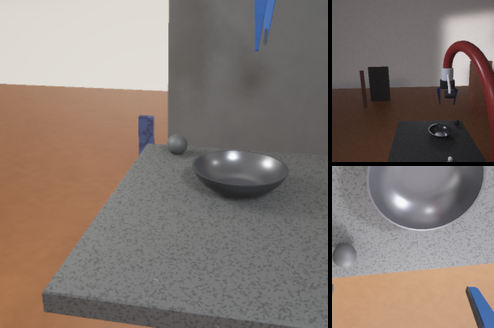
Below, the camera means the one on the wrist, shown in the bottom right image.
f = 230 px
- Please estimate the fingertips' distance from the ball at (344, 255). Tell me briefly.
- Close to 10.2 inches.
